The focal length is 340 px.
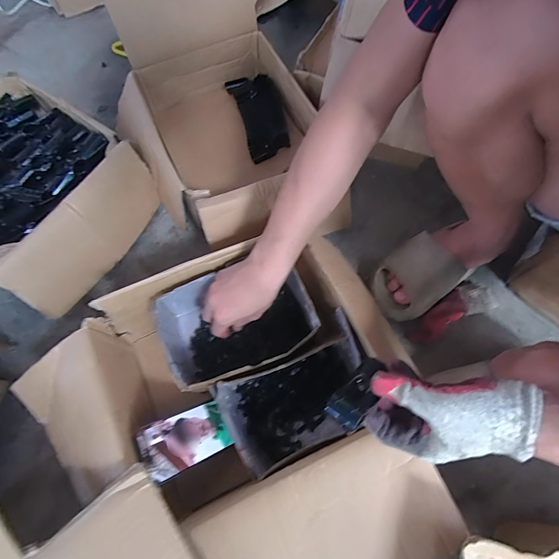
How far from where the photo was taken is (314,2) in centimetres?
88.9

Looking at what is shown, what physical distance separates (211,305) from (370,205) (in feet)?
1.297

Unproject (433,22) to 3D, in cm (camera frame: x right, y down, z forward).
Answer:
(12.8, -21.3, 28.5)

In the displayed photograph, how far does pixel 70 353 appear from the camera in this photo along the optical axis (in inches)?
17.23

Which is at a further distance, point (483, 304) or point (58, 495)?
point (483, 304)

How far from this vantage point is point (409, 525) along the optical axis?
360 mm

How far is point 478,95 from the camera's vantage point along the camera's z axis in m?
0.262

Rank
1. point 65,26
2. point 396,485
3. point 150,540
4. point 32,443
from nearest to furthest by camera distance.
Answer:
1. point 150,540
2. point 396,485
3. point 32,443
4. point 65,26

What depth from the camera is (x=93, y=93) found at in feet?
2.771

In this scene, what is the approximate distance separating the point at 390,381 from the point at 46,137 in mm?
729

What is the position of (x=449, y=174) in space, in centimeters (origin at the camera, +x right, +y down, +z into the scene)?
(19.4, -12.0, 39.4)

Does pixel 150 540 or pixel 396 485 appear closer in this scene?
pixel 150 540

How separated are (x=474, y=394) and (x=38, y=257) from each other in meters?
0.610

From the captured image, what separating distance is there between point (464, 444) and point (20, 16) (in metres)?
1.471

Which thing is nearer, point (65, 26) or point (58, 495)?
point (58, 495)

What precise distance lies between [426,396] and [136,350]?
0.445 meters

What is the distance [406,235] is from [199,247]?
1.317ft

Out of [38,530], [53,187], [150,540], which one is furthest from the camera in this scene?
[53,187]

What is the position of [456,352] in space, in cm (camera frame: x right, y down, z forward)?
(29.1, 12.0, 56.7)

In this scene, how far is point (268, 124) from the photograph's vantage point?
0.663 metres

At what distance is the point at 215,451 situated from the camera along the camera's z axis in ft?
1.512

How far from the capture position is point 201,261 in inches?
19.54

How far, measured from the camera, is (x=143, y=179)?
0.644 meters
